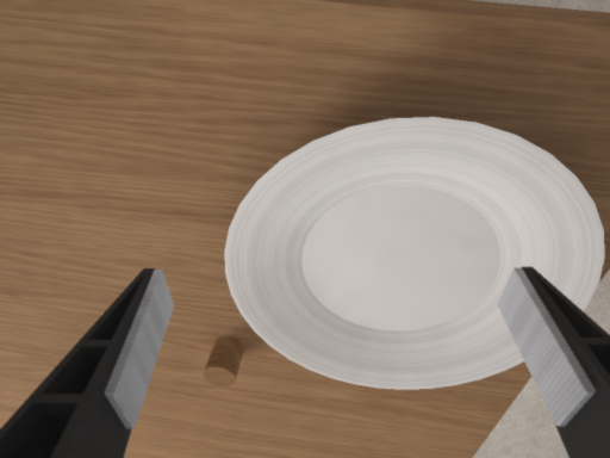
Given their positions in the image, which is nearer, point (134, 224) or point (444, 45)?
point (444, 45)

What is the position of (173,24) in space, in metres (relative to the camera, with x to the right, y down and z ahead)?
(-0.061, -0.094, 0.183)

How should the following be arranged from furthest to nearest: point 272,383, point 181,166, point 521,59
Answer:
1. point 272,383
2. point 181,166
3. point 521,59

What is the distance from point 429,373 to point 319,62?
227 millimetres

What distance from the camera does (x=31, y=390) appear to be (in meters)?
0.418

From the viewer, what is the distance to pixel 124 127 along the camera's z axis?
0.218m

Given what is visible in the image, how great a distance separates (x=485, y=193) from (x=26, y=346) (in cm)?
40.6

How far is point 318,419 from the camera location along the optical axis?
38.3cm

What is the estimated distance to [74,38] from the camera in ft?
0.631

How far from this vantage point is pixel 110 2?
181mm

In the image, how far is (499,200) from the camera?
20.8cm

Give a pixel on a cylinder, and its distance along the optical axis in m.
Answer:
(224,361), 0.302 m

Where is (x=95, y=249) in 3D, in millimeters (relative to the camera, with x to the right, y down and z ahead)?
(-147, 15, 279)

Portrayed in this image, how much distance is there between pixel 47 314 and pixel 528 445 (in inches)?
92.34

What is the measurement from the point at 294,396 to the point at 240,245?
0.196 meters

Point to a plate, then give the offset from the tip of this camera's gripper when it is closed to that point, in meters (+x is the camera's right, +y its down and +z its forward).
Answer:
(406, 249), offset (0.052, -0.005, 0.119)

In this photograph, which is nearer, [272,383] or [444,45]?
[444,45]

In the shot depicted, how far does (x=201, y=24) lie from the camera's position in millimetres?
181

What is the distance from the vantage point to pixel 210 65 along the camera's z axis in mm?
192
